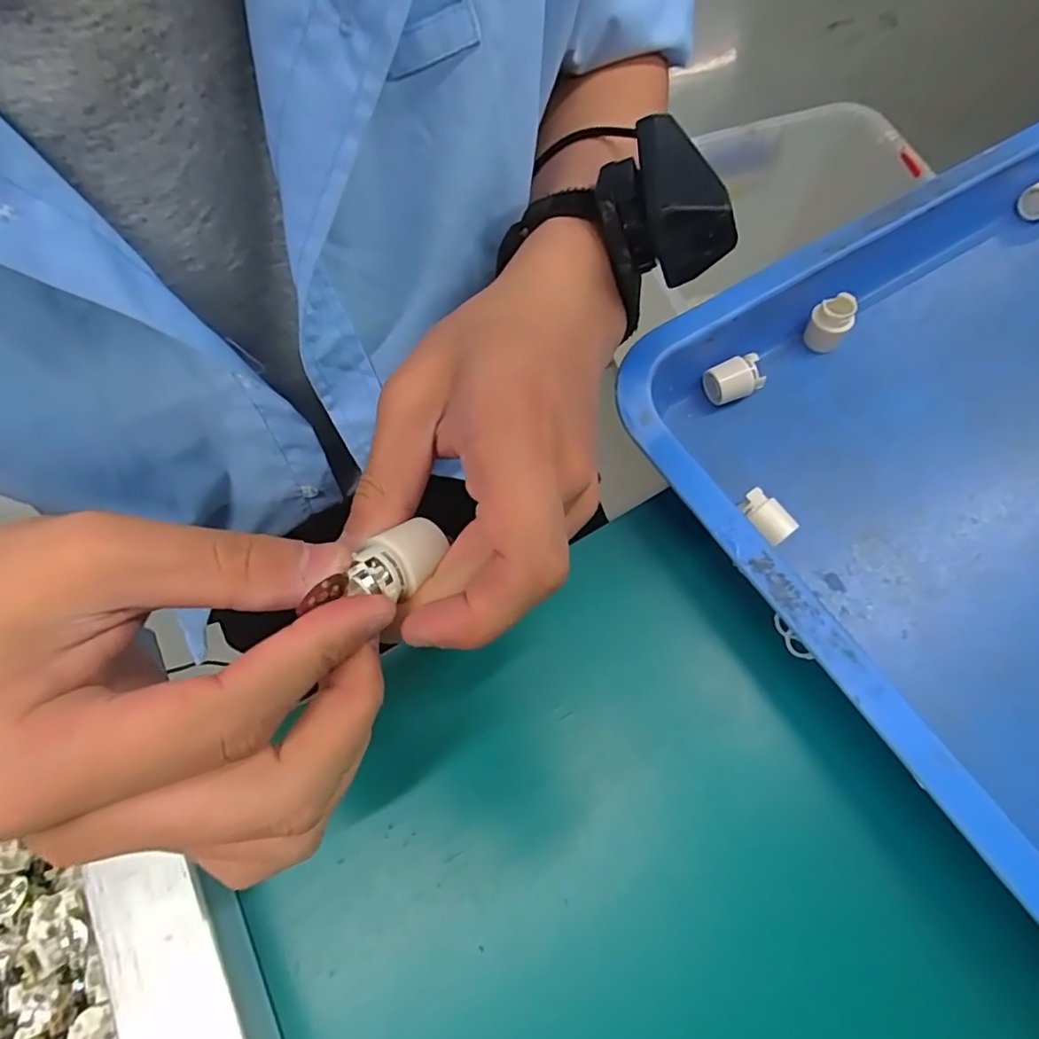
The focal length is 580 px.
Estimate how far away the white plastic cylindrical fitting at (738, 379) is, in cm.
31.4
